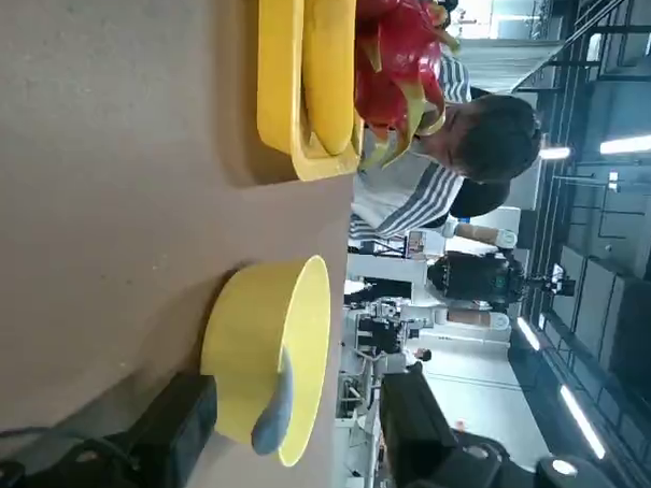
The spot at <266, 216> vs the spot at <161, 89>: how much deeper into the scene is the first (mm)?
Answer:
I'd say 125 mm.
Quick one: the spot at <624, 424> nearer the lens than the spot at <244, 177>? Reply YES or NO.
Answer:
NO
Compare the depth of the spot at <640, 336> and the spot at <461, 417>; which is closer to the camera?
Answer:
That's the spot at <640, 336>.
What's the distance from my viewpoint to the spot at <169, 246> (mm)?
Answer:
179 mm.
